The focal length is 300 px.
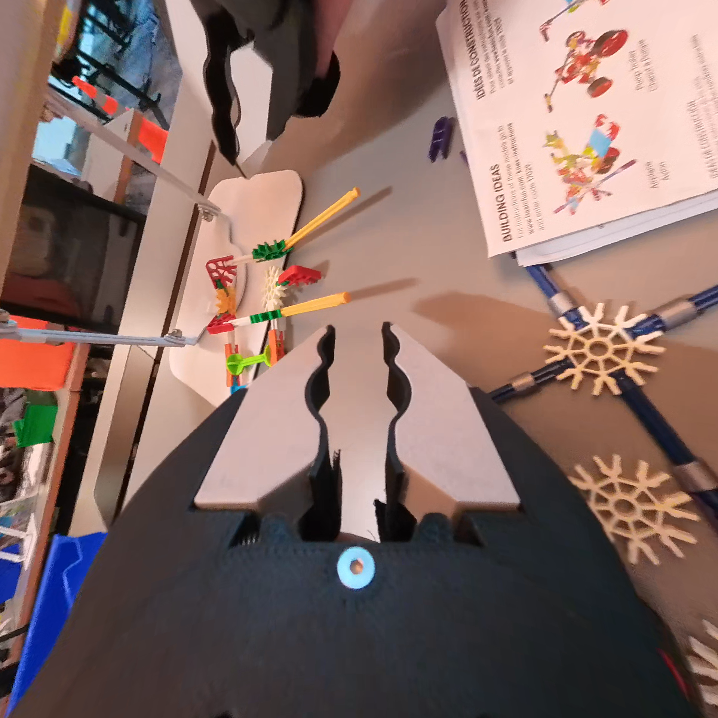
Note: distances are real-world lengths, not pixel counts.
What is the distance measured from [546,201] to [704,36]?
6.8cm

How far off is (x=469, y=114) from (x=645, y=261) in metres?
0.108

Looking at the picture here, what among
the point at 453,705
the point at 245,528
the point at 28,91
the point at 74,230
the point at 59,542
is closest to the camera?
the point at 453,705

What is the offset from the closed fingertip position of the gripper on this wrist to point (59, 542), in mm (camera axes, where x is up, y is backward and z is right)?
(-144, -58, -209)

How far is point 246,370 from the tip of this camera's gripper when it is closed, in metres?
0.157

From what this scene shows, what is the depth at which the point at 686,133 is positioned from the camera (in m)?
0.109

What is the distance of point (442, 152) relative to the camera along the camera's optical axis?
0.589 feet

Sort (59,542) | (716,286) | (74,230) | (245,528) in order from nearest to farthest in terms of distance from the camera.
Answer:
1. (245,528)
2. (716,286)
3. (59,542)
4. (74,230)

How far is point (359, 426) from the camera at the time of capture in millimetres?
197

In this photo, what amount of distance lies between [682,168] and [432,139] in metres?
0.121

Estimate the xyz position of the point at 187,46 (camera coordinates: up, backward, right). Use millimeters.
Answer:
(170, -163, -93)

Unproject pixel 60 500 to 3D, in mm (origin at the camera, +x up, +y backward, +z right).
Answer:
(-708, -1503, -1490)

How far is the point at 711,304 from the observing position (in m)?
0.108

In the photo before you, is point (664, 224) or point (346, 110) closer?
point (664, 224)

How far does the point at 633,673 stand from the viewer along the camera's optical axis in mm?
42

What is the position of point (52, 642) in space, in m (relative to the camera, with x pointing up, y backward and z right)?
(-0.215, -0.229, -0.232)

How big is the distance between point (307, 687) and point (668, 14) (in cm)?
22.5

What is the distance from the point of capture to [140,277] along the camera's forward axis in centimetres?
46.0

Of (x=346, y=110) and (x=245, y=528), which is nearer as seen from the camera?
(x=245, y=528)

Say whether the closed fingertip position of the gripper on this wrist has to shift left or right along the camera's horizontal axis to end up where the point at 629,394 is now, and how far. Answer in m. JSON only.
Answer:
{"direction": "right", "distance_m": 0.105}

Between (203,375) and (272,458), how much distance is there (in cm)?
27.9

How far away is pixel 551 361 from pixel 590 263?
4.8cm

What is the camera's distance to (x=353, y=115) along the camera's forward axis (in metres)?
0.232

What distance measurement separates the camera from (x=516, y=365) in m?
0.147

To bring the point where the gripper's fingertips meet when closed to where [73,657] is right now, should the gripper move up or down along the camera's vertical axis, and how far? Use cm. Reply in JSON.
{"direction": "down", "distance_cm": 5.8}

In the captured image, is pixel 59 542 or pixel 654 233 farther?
pixel 59 542

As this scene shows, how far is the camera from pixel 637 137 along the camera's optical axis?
0.117 m
